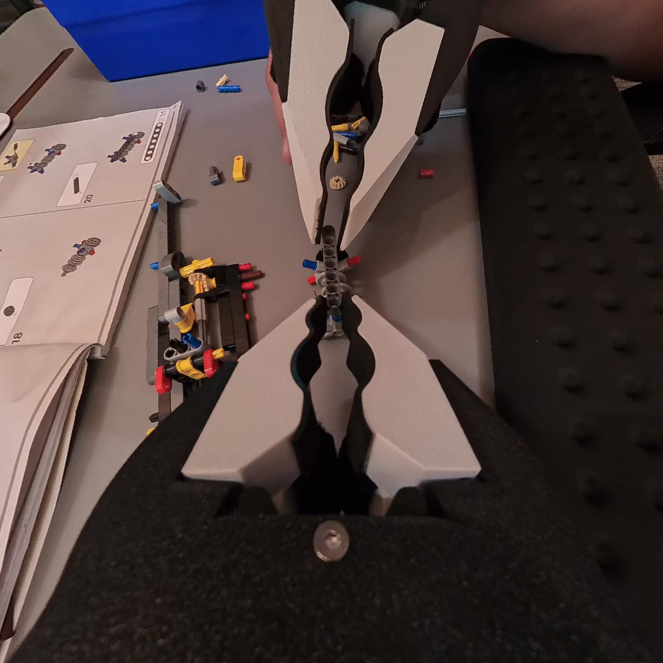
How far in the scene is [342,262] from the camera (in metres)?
0.181

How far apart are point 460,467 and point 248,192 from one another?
0.250 metres

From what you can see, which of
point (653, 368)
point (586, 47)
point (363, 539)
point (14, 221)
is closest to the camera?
point (363, 539)

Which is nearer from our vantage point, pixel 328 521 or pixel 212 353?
pixel 328 521

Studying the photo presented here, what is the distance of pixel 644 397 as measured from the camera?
124 mm

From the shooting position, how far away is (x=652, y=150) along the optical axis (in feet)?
0.815

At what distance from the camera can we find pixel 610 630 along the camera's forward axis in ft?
0.139

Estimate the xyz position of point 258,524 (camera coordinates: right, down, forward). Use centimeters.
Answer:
(-1.3, 3.4, 5.1)

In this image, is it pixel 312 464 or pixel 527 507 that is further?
pixel 312 464

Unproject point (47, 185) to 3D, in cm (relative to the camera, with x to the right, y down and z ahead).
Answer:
(-26.2, -13.5, 28.1)

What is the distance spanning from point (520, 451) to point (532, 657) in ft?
0.123

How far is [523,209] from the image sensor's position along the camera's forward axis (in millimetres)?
175

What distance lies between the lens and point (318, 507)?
0.143m

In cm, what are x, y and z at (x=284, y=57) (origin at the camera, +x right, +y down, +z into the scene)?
(-2.1, -12.1, 13.3)

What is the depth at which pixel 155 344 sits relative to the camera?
7.35 inches

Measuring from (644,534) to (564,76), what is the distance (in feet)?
0.967

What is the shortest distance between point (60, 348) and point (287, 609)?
0.222m

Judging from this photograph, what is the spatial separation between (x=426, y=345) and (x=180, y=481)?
139mm

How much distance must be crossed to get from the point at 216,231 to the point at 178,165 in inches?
3.90

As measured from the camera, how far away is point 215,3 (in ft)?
0.954

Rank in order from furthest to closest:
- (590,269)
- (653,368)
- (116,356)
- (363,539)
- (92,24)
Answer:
(92,24)
(116,356)
(590,269)
(653,368)
(363,539)

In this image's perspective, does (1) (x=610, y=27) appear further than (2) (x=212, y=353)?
Yes

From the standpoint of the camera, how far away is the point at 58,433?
0.165 metres
